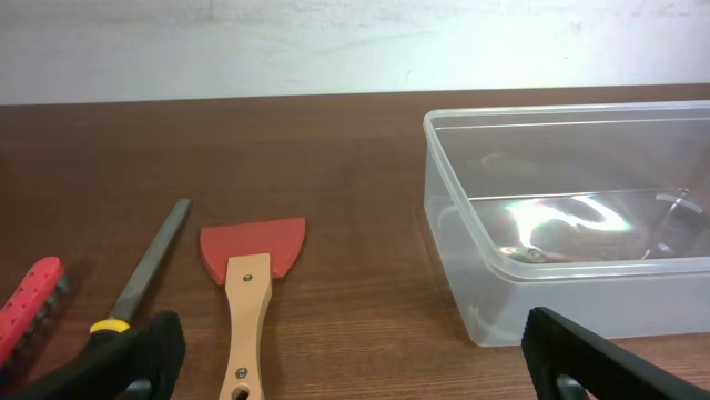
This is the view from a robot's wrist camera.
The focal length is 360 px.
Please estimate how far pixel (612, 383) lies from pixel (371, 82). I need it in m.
Around 0.587 metres.
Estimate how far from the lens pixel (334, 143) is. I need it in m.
Around 0.475 metres.
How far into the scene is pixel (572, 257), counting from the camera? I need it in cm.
Around 31.7 centimetres.
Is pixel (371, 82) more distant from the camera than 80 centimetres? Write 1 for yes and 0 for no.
0
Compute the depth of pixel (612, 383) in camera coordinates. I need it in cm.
Around 6.4 centimetres.
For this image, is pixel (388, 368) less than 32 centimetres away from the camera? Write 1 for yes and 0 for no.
1
